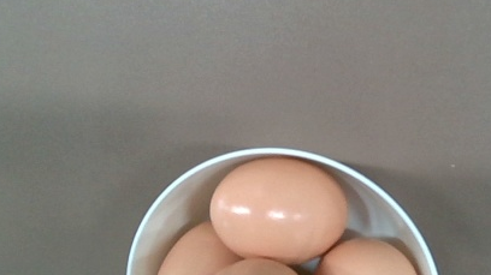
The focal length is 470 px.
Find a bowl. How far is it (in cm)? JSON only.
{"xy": [374, 217], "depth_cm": 18.6}
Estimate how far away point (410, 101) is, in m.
0.20
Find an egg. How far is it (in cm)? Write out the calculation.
Pixel: (278, 209)
Endpoints: (212, 199), (345, 219)
Span in pixels = sqrt((345 - 212)^2 + (219 - 199)^2) = 134 px
Physical span ≈ 5.1 cm
Distance = focal length * physical span / span in pixels = 470 * 5.1 / 134 = 17.9 cm
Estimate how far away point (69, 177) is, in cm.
23.1
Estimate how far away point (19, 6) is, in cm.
22.2
